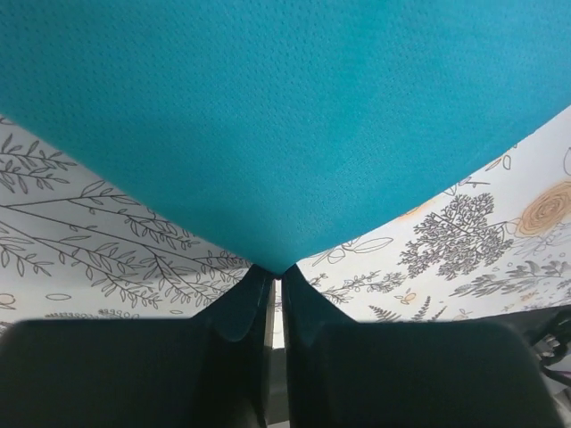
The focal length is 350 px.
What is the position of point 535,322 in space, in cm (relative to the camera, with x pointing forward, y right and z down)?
(31.7, 23.6, 9.6)

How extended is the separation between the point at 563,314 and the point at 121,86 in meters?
0.405

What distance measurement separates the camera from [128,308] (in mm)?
146

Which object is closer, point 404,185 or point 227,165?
point 227,165

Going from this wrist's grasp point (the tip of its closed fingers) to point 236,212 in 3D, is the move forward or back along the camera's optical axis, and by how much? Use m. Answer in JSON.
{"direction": "back", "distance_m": 0.038}

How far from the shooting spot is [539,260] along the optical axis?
232mm

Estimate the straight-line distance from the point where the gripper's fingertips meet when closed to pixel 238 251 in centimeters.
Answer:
2.9

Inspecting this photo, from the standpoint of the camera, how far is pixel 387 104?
9.9 cm

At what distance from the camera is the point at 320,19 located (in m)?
0.080

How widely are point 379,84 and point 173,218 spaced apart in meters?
0.071

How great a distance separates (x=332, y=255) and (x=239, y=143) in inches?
3.33

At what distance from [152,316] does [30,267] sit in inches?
2.07

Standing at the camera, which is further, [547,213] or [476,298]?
[476,298]

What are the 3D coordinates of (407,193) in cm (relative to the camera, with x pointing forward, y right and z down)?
(12.6, 4.6, -0.9)

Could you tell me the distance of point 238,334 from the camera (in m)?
0.064

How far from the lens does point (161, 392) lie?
0.033m

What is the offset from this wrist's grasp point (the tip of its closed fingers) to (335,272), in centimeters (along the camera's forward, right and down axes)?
(2.2, 2.9, 0.9)

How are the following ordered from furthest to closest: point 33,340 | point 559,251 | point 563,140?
1. point 559,251
2. point 563,140
3. point 33,340

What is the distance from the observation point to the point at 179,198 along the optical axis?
0.103 meters

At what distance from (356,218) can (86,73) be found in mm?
93

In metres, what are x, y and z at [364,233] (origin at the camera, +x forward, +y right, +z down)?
(0.138, 0.034, 0.006)

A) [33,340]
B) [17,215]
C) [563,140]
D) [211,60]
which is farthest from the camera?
[563,140]

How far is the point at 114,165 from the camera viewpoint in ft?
0.301

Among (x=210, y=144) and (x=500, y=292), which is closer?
(x=210, y=144)

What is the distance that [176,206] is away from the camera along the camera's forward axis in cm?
10.5

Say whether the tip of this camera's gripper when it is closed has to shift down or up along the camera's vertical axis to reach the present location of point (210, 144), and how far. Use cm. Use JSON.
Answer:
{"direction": "up", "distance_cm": 3.7}

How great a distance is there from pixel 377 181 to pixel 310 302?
0.166 feet
